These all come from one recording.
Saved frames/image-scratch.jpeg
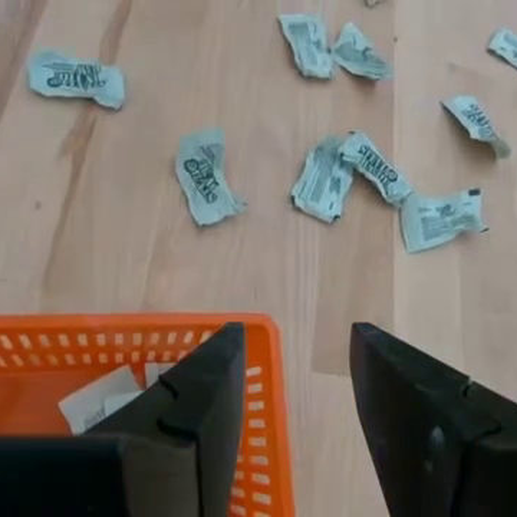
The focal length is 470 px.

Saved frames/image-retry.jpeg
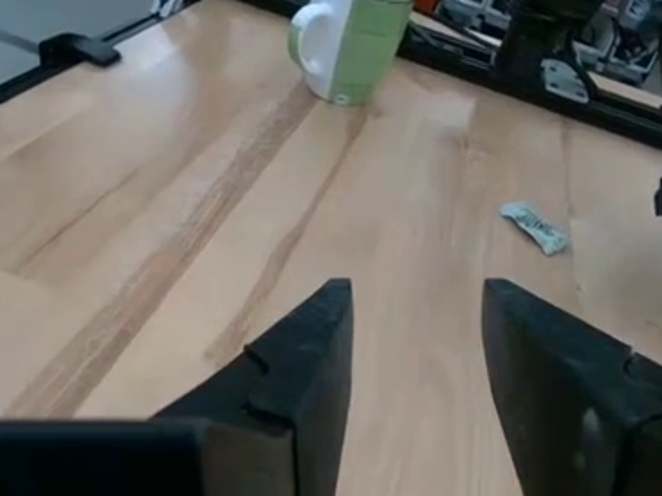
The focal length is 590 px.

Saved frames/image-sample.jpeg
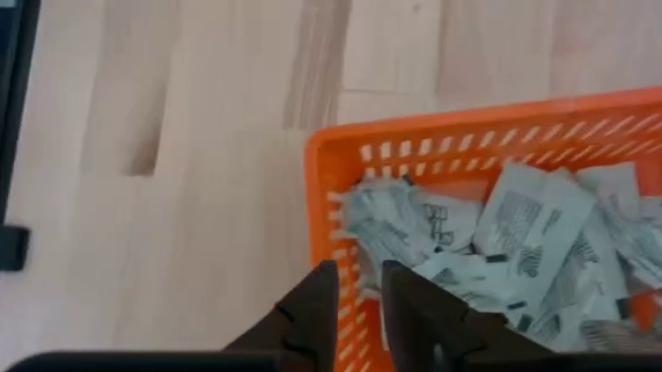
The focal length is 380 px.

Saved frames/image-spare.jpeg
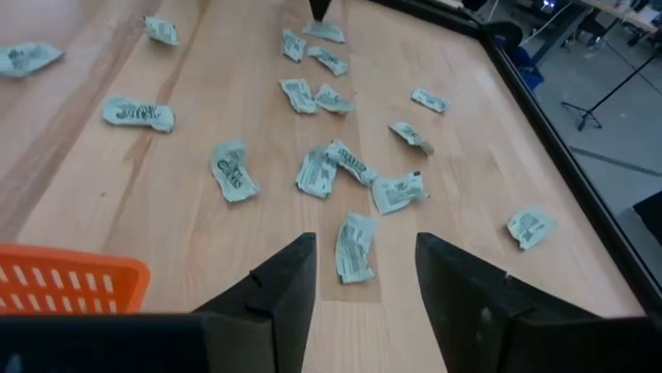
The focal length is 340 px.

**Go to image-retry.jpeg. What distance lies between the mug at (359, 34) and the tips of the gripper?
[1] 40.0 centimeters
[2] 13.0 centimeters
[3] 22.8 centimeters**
1

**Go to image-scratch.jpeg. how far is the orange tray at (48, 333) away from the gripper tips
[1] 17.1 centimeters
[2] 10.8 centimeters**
2

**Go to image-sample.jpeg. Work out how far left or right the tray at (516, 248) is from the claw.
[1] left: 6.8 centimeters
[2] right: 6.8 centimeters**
2

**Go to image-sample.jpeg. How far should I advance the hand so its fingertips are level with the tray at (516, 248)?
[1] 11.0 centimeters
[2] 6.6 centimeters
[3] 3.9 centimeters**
3

